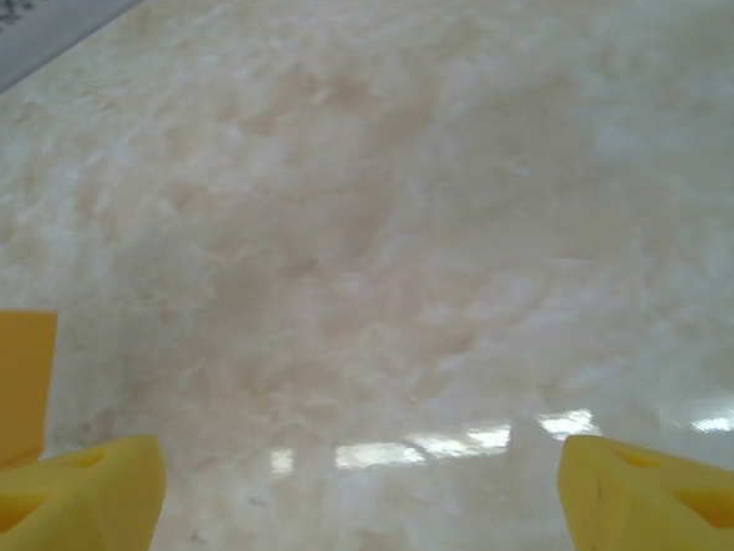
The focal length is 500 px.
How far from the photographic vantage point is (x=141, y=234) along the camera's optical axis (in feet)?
1.326

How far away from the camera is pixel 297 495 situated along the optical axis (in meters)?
0.290

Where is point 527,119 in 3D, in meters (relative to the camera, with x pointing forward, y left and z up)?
(0.289, -0.094, 0.091)

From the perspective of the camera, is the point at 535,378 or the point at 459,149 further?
the point at 459,149

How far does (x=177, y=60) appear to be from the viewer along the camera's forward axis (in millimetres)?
441

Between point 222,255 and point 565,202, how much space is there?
0.234 metres

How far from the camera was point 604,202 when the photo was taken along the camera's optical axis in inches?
10.25

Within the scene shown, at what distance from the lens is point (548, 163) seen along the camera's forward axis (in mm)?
278

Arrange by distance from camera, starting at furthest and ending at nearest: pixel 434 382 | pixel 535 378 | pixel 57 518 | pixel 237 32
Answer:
1. pixel 237 32
2. pixel 434 382
3. pixel 535 378
4. pixel 57 518

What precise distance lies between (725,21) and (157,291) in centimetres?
39.8

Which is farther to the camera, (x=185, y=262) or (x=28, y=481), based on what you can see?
(x=185, y=262)

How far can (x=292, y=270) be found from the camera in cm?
33.2

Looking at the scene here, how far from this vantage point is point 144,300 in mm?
383

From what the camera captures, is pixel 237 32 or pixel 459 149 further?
pixel 237 32

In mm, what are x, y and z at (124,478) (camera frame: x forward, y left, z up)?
(79, 39, -33)

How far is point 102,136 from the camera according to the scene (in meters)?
0.462

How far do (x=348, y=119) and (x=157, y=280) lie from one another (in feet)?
0.630

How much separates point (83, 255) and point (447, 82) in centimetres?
34.0

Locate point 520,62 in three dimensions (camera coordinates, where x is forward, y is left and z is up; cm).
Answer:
(30.0, -9.3, 13.0)

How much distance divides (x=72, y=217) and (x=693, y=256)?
19.00 inches

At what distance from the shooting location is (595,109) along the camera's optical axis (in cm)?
27.4

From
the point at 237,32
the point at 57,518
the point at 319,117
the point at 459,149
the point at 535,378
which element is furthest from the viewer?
the point at 237,32

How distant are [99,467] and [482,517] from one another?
0.715 feet
